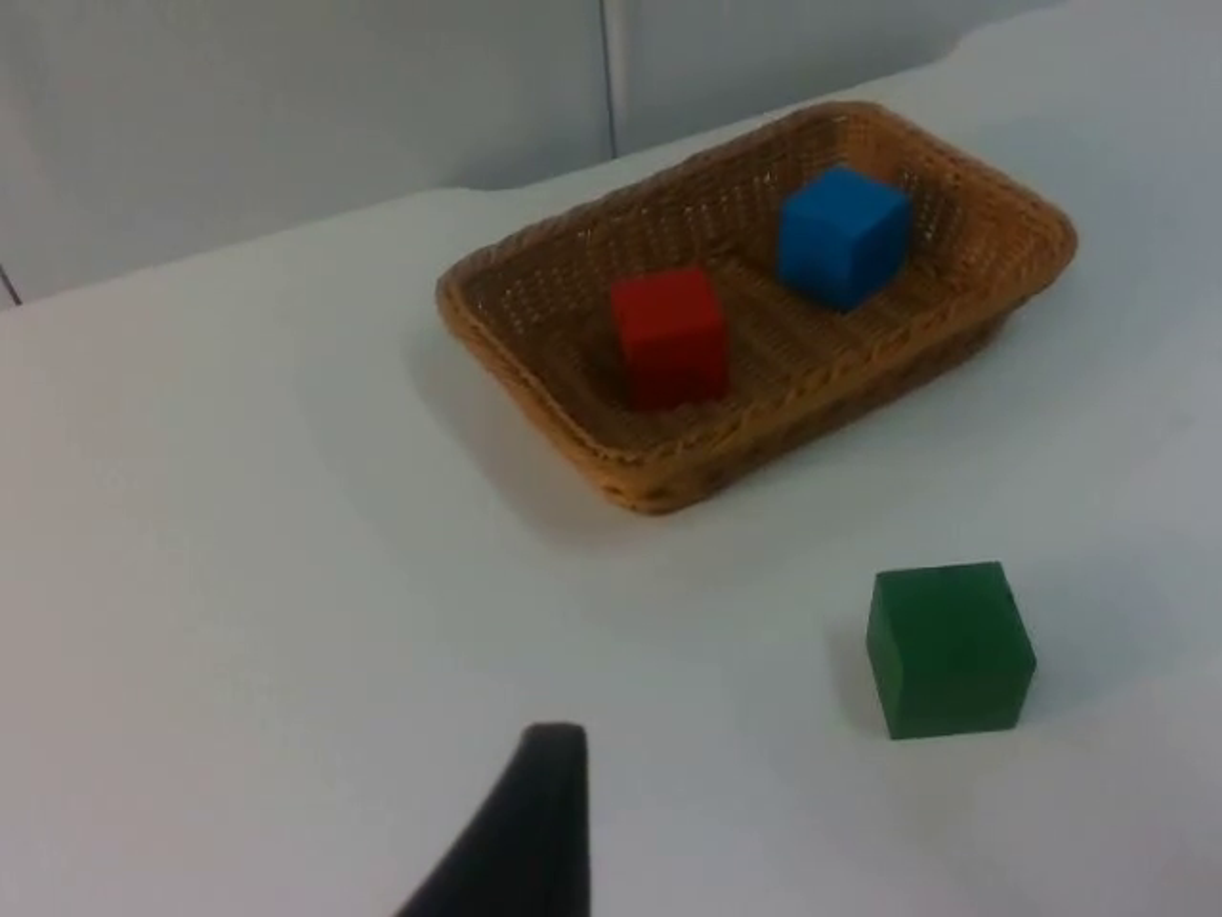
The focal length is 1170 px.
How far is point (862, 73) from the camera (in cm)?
87.1
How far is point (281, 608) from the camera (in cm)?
54.0
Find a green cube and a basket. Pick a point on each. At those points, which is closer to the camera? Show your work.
Green cube: at (949, 648), depth ≈ 44.2 cm
Basket: at (631, 480), depth ≈ 50.2 cm
Compare the depths: 44.2 < 50.2
Answer: green cube
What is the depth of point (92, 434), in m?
0.633
